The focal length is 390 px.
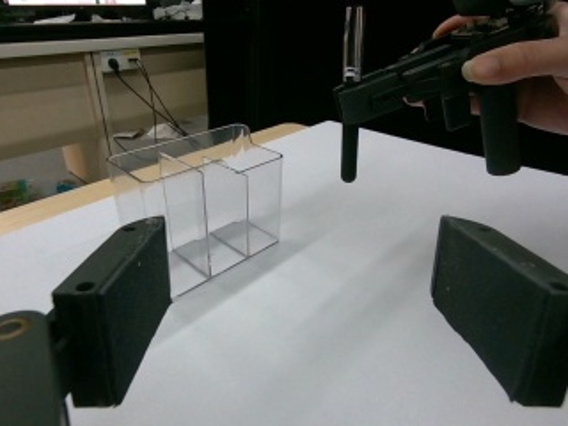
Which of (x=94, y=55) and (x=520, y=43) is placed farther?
(x=94, y=55)

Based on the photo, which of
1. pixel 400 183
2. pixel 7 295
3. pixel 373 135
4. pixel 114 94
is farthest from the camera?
pixel 114 94

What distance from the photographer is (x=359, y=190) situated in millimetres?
468

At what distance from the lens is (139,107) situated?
65.30 inches

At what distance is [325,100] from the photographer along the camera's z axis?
131.5 centimetres

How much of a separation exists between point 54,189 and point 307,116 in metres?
1.32

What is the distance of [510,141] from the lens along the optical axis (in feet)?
0.95

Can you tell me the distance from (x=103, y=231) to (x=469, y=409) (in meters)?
0.34

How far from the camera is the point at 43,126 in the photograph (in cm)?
145.3

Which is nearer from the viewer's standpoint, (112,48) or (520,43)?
(520,43)

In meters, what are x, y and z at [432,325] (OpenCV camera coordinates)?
(0.107, 0.081, 0.281)

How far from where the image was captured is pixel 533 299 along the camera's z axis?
7.1 centimetres

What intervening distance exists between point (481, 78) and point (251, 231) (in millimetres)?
198

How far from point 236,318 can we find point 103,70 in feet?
5.05

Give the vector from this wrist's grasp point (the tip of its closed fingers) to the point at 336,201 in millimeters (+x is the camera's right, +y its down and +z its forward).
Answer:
(53, -21, 328)

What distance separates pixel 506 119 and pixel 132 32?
1.17 m

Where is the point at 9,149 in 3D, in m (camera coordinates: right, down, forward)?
(-1.040, -0.239, 1.417)

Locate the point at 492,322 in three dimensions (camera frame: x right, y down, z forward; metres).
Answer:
(0.043, 0.023, 0.081)

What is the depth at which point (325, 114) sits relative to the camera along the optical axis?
4.375 ft

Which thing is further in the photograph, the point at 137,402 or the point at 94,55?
the point at 94,55

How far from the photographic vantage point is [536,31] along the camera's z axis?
0.777 feet

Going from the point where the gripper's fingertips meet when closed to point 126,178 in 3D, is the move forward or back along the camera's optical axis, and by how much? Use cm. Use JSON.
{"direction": "forward", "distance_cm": 13.5}

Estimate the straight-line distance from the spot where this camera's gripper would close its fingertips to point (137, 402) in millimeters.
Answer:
173

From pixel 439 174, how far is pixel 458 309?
0.46m

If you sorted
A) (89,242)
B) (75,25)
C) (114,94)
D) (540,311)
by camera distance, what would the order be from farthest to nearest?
(114,94) → (75,25) → (89,242) → (540,311)

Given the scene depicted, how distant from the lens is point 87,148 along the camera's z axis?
5.723 feet

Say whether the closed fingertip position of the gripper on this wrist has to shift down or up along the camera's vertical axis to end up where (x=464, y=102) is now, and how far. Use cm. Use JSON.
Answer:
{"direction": "up", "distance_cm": 8.2}
